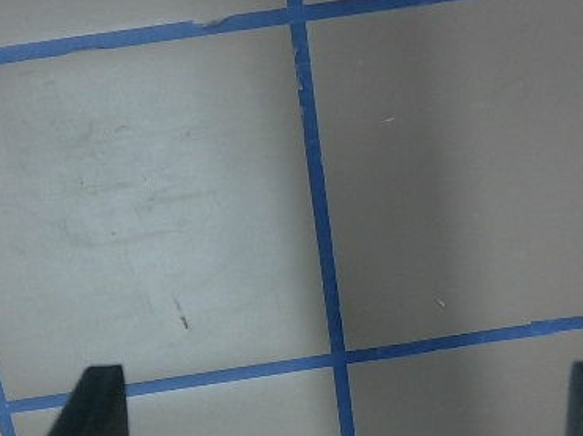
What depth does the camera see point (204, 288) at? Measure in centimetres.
49.6 centimetres, roughly.
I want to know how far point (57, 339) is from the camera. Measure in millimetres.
Roughly 501 millimetres from the viewpoint.
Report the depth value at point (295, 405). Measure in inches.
Somewhere near 20.7 inches.
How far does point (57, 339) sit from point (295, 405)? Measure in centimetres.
Close to 17.0 centimetres.
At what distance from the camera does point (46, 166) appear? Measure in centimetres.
I'd say 46.6 centimetres.
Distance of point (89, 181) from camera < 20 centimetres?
no
